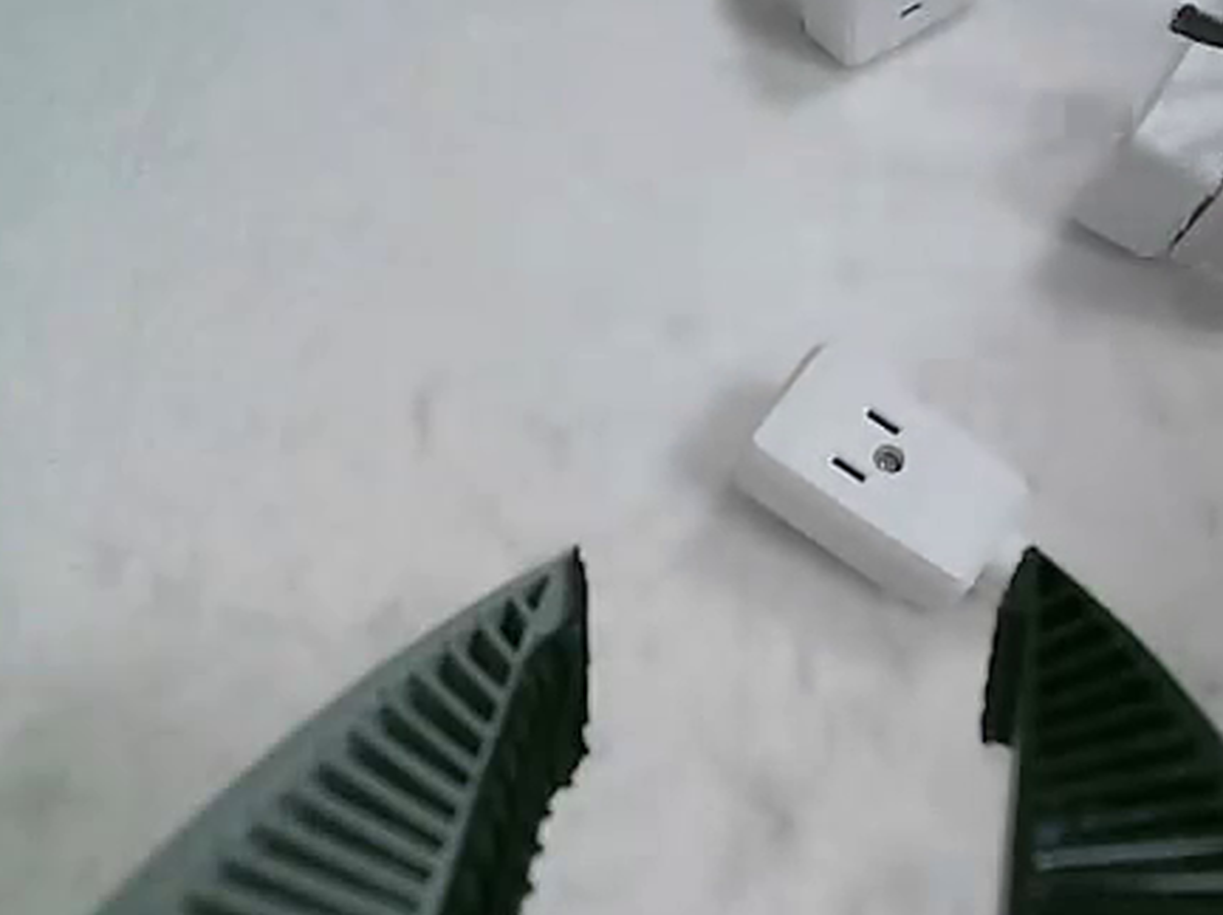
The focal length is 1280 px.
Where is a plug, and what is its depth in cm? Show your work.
Position in the image: (848, 458)
Opposite edges: (841, 556), (939, 415)
Size in pixels = sqrt((939 - 841)^2 + (556 - 415)^2) = 172 px
Physical size: about 2.9 cm
Distance = focal length * physical size / size in pixels = 1280 * 2.9 / 172 = 21.6 cm
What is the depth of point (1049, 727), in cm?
10.1
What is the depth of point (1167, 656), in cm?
21.5
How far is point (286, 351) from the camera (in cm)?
25.0
